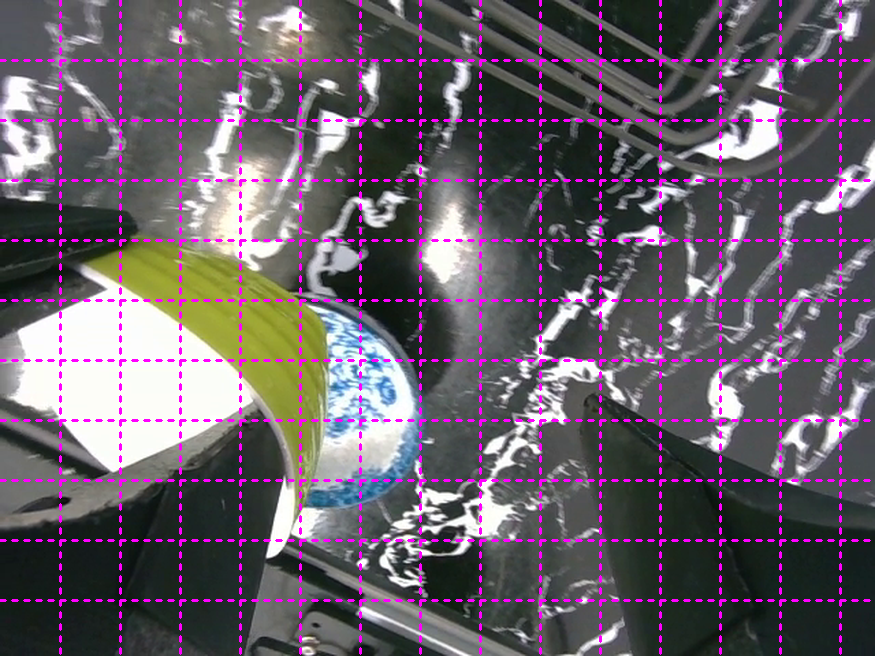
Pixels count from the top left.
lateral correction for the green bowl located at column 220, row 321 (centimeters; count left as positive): 5
